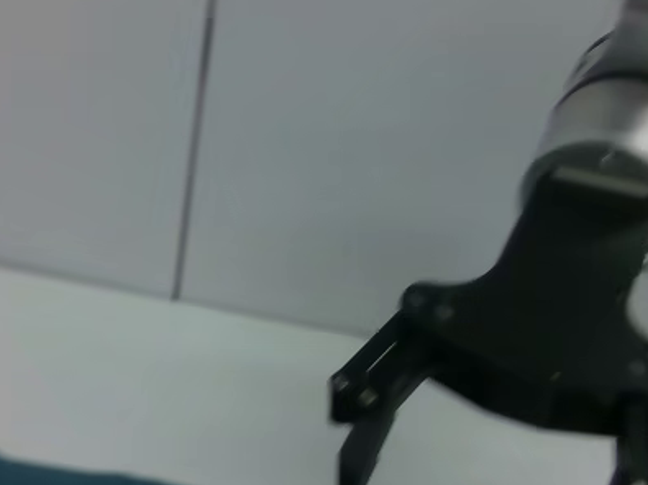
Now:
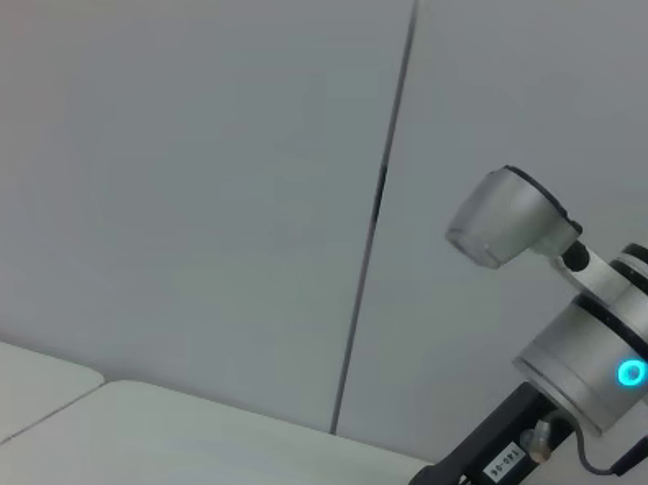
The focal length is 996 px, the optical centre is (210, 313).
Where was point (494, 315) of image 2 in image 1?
[324, 172]
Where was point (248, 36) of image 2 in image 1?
out of view
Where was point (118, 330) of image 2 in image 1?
out of view
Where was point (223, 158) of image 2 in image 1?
[38, 19]
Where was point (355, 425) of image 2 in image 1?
[201, 289]
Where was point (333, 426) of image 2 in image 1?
[176, 292]
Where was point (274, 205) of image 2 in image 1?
[96, 69]
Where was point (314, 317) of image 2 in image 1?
[147, 185]
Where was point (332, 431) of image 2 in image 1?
[174, 297]
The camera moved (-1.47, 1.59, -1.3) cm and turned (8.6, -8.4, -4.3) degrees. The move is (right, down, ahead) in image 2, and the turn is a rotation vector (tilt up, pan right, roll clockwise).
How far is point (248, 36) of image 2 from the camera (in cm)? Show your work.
Match in image 1: out of view, so can't triangulate
Depth by eye ≈ 78.7 cm
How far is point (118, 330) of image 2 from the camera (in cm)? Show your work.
Match in image 1: out of view, so can't triangulate
Depth by eye ≈ 87.8 cm
